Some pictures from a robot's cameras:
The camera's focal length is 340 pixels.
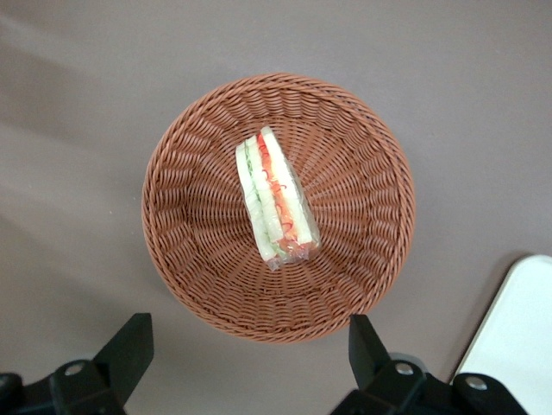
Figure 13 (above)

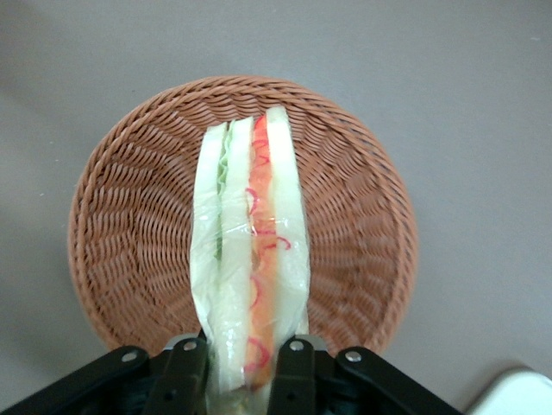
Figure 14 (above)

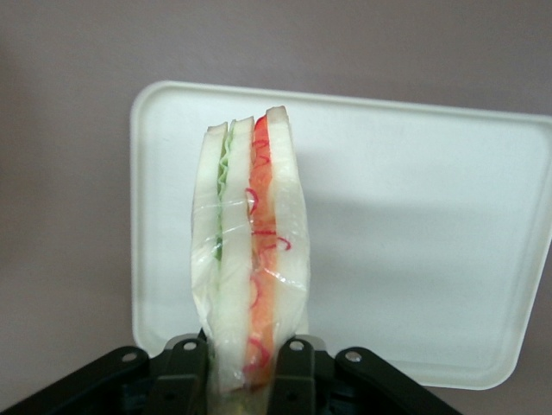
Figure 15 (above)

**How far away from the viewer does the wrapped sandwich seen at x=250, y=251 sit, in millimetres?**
136 millimeters

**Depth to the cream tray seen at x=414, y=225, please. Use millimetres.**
310 millimeters

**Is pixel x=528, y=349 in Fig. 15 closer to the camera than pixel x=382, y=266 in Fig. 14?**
no

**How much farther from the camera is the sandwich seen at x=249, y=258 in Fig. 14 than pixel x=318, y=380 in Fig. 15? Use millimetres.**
23 millimeters

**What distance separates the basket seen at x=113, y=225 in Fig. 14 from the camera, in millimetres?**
306 millimeters

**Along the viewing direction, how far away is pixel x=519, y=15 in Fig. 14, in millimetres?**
293 millimeters

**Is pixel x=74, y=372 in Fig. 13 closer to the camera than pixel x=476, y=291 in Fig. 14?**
yes

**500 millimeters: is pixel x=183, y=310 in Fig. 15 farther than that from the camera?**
no

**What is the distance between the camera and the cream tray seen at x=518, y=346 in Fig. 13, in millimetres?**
432 millimeters

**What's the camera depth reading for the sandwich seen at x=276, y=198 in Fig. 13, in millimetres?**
303 millimeters

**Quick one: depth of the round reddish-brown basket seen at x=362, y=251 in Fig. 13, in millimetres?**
401 millimeters

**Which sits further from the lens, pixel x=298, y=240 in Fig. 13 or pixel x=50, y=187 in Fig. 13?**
pixel x=50, y=187 in Fig. 13

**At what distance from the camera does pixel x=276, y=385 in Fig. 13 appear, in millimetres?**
452 millimeters

